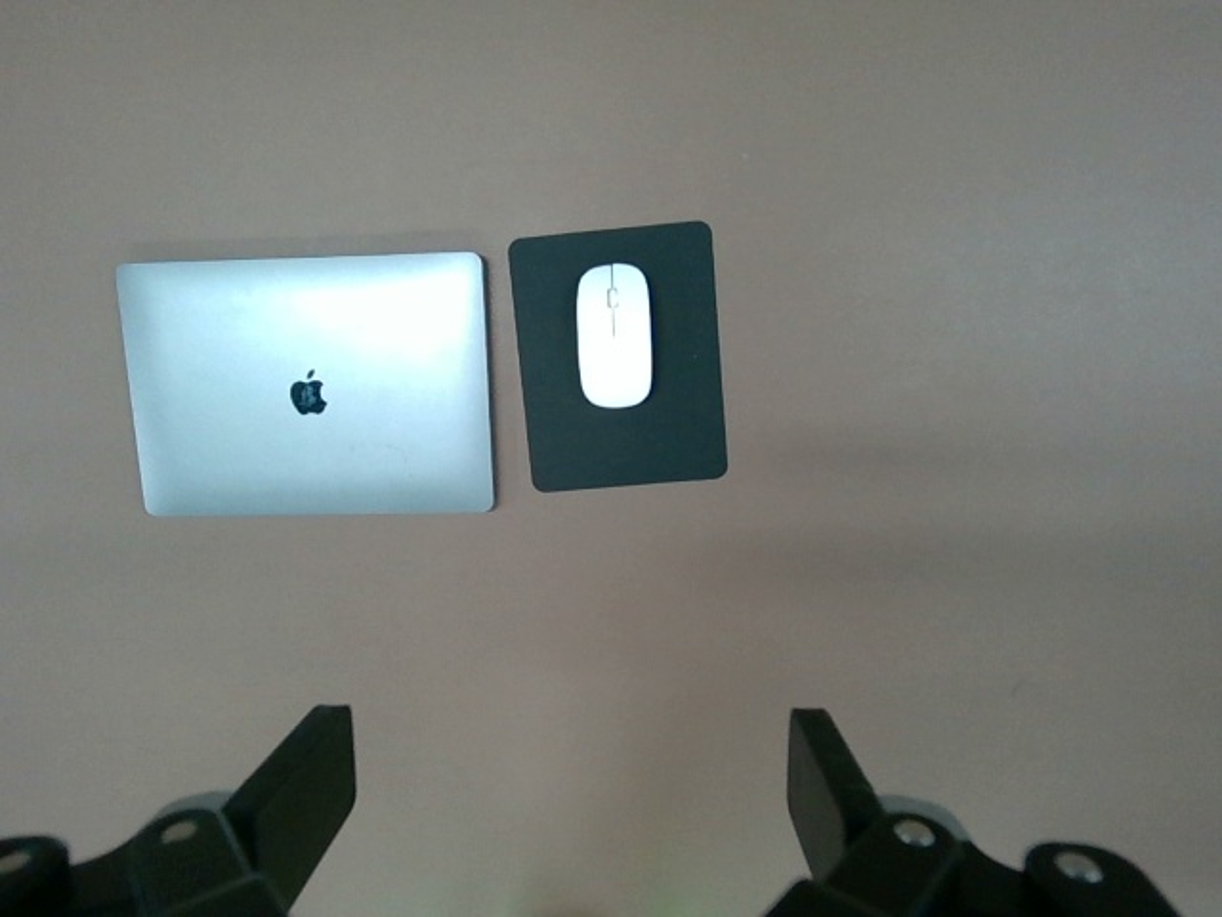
Of the silver laptop and the white mouse, the narrower object in reality is the white mouse.
direction to move the silver laptop to reach the white mouse, left or right: right
